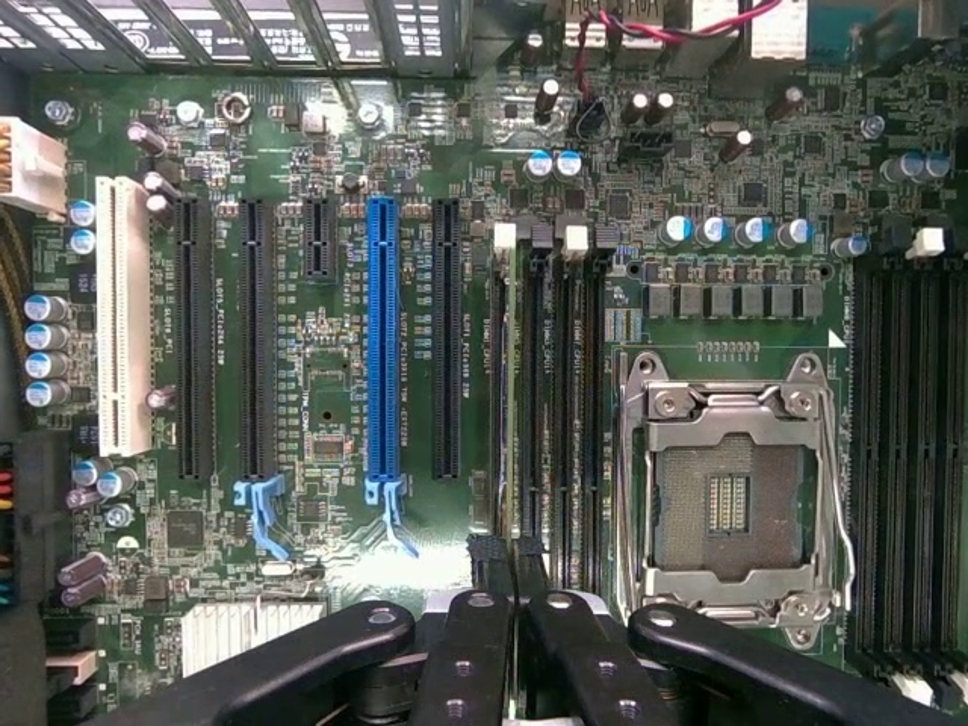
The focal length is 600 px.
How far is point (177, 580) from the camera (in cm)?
19.7
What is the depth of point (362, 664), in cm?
9.1
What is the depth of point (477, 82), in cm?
19.7
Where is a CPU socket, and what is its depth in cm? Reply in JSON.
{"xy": [728, 477], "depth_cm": 20.0}
